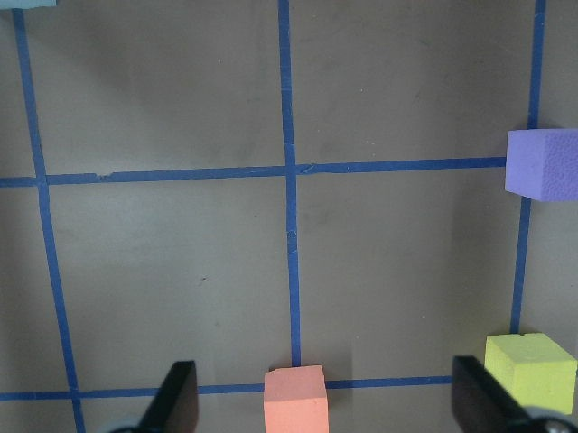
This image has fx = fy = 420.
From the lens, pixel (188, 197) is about 41 cm away.
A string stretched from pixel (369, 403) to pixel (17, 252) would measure 40 cm.
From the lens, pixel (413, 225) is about 42 cm away.
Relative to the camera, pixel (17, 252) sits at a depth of 42 cm.
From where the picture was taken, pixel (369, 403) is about 46 cm away.
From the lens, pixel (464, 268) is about 43 cm away.
